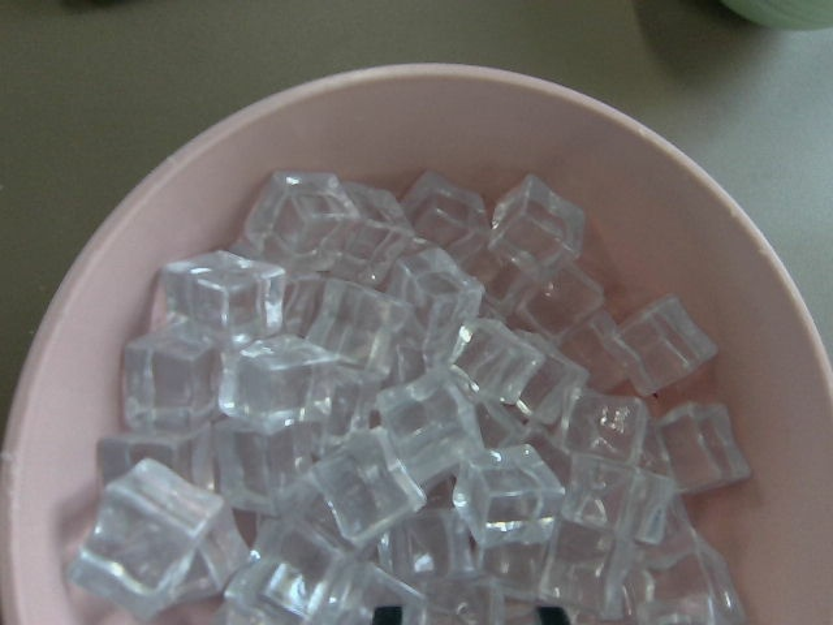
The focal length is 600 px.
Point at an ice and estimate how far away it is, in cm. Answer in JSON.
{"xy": [508, 494], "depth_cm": 17.1}
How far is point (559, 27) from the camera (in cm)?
28.5
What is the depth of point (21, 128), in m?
0.221
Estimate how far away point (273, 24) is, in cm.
25.2
